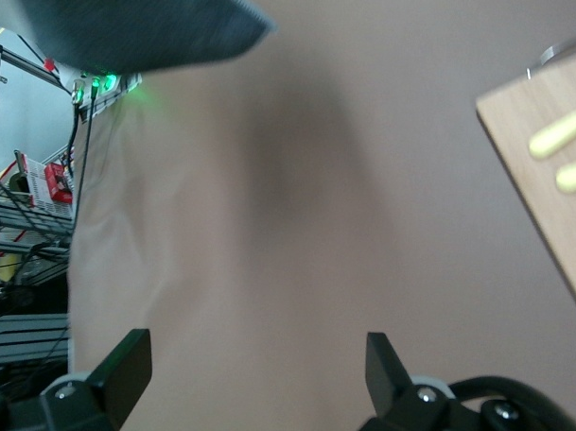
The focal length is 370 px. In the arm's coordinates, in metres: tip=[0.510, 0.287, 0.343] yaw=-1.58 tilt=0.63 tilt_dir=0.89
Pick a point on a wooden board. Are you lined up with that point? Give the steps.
Wooden board: pixel (514, 112)
Spot straight below the gripper: (413, 313)
Offset right in the picture ≈ 0.142 m
Offset up in the picture ≈ 0.230 m
Picture right, in the arm's axes = (cos(yaw), sin(yaw)) = (cos(-1.58), sin(-1.58)) = (-0.009, -1.000)
Picture up, in the arm's axes = (-sin(yaw), cos(yaw)) = (1.000, -0.009)
Move = offset right × picture right + offset up × picture up = 0.142 × (-0.009, -1.000) + 0.230 × (1.000, -0.009) = (0.229, -0.144) m
Target = tip + move = (0.510, 0.287) + (0.229, -0.144) = (0.739, 0.143) m
Length of the move = √(0.229² + (-0.144)²) = 0.271 m
Lined up (within 0.02 m)? 0.271 ≥ 0.02, so no
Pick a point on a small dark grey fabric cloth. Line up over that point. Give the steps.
Small dark grey fabric cloth: pixel (99, 25)
Spot straight below the gripper: (413, 313)
Offset right in the picture ≈ -0.132 m
Offset up in the picture ≈ 0.216 m
Picture right, in the arm's axes = (cos(yaw), sin(yaw)) = (cos(-1.58), sin(-1.58)) = (-0.009, -1.000)
Picture up, in the arm's axes = (-sin(yaw), cos(yaw)) = (1.000, -0.009)
Move = offset right × picture right + offset up × picture up = -0.132 × (-0.009, -1.000) + 0.216 × (1.000, -0.009) = (0.217, 0.130) m
Target = tip + move = (0.510, 0.287) + (0.217, 0.130) = (0.727, 0.417) m
Length of the move = √(0.217² + 0.130²) = 0.253 m
Lined up to begin with (within 0.02 m)? 0.253 ≥ 0.02, so no
